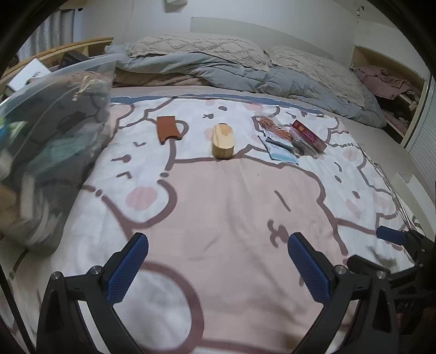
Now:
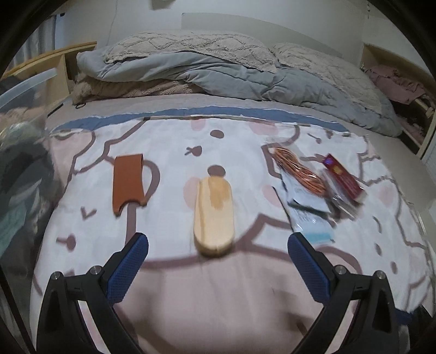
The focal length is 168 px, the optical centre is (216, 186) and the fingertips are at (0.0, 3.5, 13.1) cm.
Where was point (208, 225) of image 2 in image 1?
[220, 141]
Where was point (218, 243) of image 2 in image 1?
[226, 147]
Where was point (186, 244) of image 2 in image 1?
[207, 153]
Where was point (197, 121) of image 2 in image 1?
[209, 100]
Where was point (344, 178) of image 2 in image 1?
[305, 132]
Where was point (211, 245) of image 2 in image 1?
[222, 147]
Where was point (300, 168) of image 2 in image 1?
[275, 126]
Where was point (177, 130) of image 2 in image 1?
[196, 105]
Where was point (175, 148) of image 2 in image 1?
[196, 114]
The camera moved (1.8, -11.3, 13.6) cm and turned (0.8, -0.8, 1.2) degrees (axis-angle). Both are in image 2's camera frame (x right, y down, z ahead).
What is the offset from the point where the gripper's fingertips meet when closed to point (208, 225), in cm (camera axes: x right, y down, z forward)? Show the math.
In image 1: (220, 141)
Lens distortion: small
With the camera's turn undone = (220, 141) rotated by (-0.8, 0.8, -1.2) degrees = (221, 143)
Disparity in y = 143 - 225 = -82 px
Pixels from centre = 143 - 186 = -43 px
Depth = (focal length * move down - pixels from centre * move ahead) / disparity = (168 * (-11.3) - (-43) * 13.6) / (-82) = (-1898.4 - (-584.8)) / (-82) = -1313.6 / (-82) = 16.0 cm
Right of the camera = (x - centre x) * depth / focal length = (208 - 216) * 16.0 / 168 = -0.8 cm
Down from the camera = (y - centre y) * depth / focal length = (225 - 186) * 16.0 / 168 = 3.7 cm
From the fingertips = (right, down, depth) - fingertips = (-0.8, 3.7, 16.0) - (0.0, 3.5, 13.1) = (-0.8, 0.2, 2.9) cm
Would closing now pinch that exact spot? no
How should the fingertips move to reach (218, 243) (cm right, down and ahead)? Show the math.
In image 1: (226, 147)
Lens distortion: small
With the camera's turn undone = (226, 147) rotated by (-0.8, 0.8, -1.2) degrees = (228, 149)
Disparity in y = 149 - 243 = -94 px
Pixels from centre = 149 - 186 = -37 px
Depth = (focal length * move down - pixels from centre * move ahead) / disparity = (168 * (-11.3) - (-37) * 13.6) / (-94) = (-1898.4 - (-503.2)) / (-94) = -1395.2 / (-94) = 14.8 cm
Right of the camera: about 0.2 cm
Down from the camera: about 5.3 cm
From the fingertips = (right, down, depth) - fingertips = (0.2, 5.3, 14.8) - (0.0, 3.5, 13.1) = (0.2, 1.8, 1.7) cm
Would closing now pinch that exact spot? no
